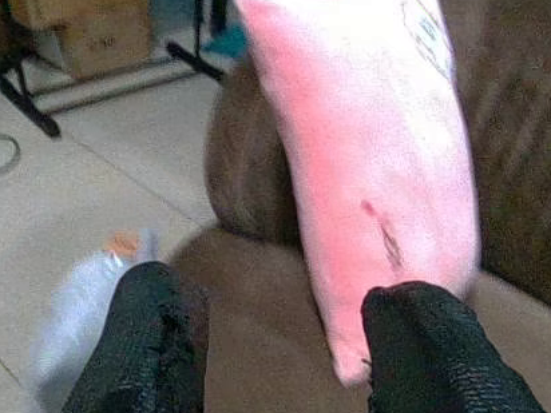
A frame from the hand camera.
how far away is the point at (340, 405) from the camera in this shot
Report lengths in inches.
Approx. 20.8 in
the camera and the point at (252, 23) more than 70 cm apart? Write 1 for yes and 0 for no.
0
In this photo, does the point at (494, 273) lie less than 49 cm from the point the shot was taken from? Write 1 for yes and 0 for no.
0
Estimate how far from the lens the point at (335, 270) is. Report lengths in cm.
Approx. 53.5 cm
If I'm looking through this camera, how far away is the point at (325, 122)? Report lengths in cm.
Approx. 51.7 cm
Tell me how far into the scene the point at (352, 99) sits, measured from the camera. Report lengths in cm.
Approx. 51.7 cm
